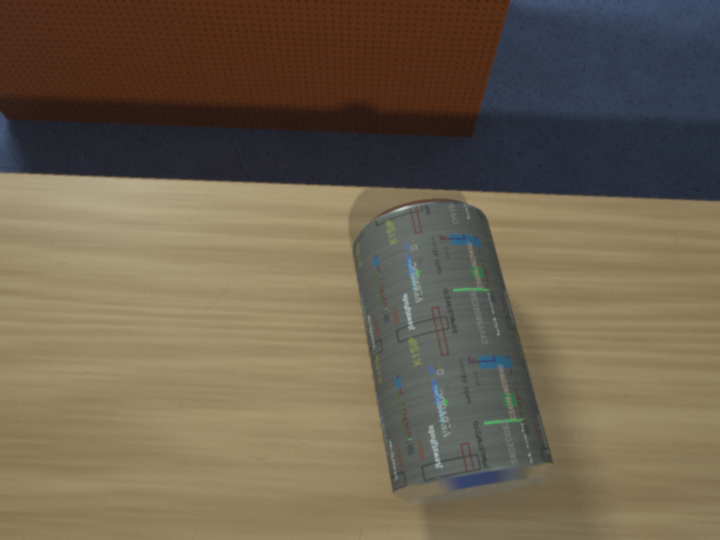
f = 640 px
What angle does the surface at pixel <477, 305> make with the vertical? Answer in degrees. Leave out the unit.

71

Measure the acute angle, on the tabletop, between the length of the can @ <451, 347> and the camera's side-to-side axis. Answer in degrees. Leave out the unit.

81

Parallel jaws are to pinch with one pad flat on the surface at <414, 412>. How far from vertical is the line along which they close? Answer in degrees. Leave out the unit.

41

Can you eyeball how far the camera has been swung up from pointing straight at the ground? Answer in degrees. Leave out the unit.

25

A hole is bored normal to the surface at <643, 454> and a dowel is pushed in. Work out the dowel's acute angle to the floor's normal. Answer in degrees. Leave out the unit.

0

